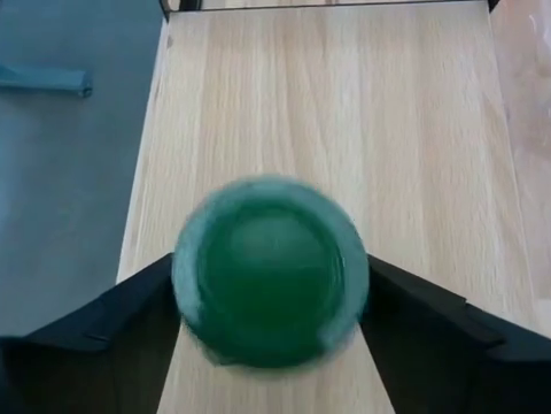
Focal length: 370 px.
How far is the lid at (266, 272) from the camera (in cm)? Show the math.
Real size ≈ 4.3 cm
Opposite edges: (174, 284), (367, 260)
Apparent size = √((367 - 174)² + (284 - 260)²) = 194 px
Depth = focal length · real size / apparent size = 370 · 4.3 / 194 = 8.2 cm
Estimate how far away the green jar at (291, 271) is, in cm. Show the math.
Real size ≈ 4.4 cm
Opposite edges: (171, 271), (369, 271)
Apparent size = 369 - 171 = 198 px
Depth = focal length · real size / apparent size = 370 · 4.4 / 198 = 8.2 cm
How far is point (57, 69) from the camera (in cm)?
130.2
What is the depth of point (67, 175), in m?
1.218
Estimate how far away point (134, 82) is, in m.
1.306
